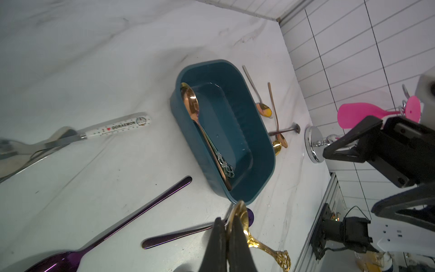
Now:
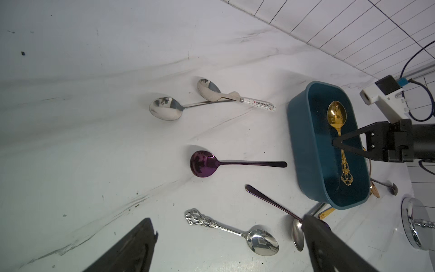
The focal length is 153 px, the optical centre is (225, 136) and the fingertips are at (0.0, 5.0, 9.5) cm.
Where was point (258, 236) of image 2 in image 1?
out of view
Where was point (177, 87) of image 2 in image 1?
out of view
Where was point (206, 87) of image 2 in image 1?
out of view
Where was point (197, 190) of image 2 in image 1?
out of view
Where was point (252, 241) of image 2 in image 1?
out of view
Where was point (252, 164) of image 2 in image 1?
[141, 213]
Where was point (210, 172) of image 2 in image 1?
out of view
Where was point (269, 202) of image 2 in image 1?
[181, 236]
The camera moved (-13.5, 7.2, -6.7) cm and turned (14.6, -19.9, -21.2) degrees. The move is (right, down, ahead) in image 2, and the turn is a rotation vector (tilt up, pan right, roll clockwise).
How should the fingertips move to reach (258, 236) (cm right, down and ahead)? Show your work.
Same point in image 1: out of view, so can't triangulate
Depth ≈ 25.9 cm
Right of the camera ≈ 5.6 cm
Down from the camera ≈ 15.8 cm
From the fingertips = (right, down, depth) − fingertips = (5.6, 15.8, 25.9) − (0.0, 5.0, 9.5) = (5.6, 10.8, 16.4) cm
Would the fingertips close on that exact spot? no
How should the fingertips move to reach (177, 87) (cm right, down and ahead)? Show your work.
Same point in image 1: out of view, so can't triangulate
Depth ≈ 26.1 cm
Right of the camera ≈ -8.2 cm
Down from the camera ≈ -7.8 cm
From the fingertips = (right, down, depth) − fingertips = (-8.2, -7.8, 26.1) − (0.0, 5.0, 9.5) = (-8.2, -12.8, 16.6) cm
Would the fingertips close on that exact spot? no
